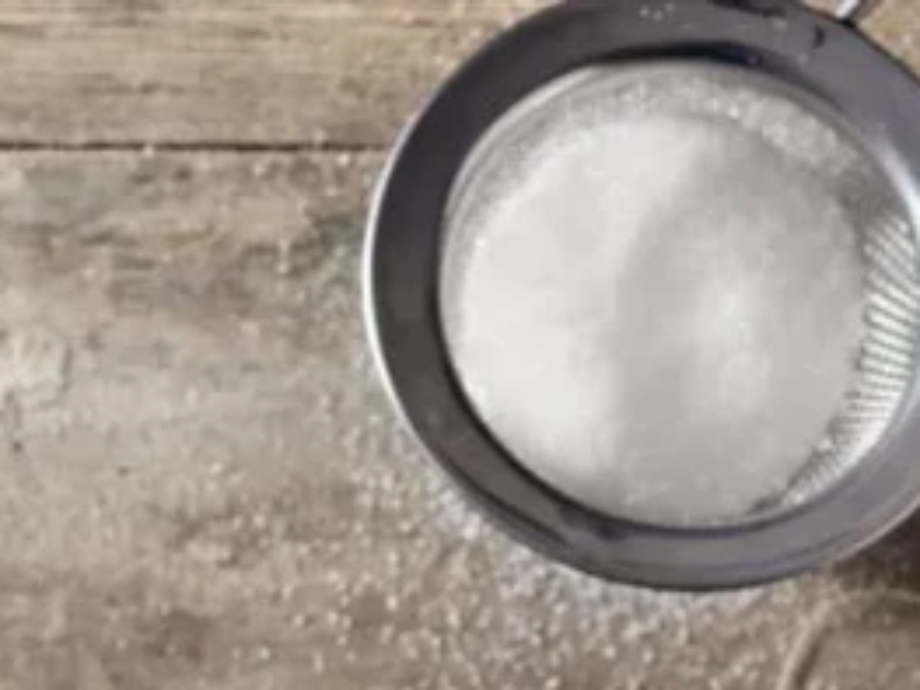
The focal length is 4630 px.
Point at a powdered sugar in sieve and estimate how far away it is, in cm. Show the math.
Location: (680, 292)
Edge pixels: (456, 190), (904, 397)
Span in pixels = sqrt((904 - 456)**2 + (397 - 190)**2) = 494 px
Physical span ~ 7.4 cm
Depth = focal length * physical span / span in pixels = 4630 * 7.4 / 494 = 69.4 cm
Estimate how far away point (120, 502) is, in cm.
71.7
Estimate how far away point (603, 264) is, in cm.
68.9
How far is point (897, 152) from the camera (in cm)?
68.3
